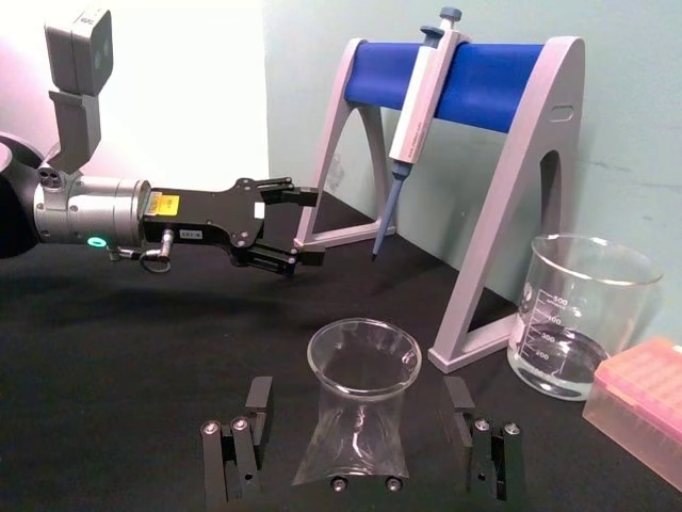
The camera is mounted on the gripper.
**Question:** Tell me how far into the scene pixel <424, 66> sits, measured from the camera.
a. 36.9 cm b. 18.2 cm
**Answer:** a

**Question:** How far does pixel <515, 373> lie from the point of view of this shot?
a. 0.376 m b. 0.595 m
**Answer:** a

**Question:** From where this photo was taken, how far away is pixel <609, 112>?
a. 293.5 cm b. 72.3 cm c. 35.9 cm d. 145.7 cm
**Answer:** c

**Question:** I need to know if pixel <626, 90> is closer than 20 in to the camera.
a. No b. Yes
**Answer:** b

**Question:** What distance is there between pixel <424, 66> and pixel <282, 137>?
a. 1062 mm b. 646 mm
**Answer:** b

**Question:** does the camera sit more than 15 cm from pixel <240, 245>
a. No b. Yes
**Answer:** b

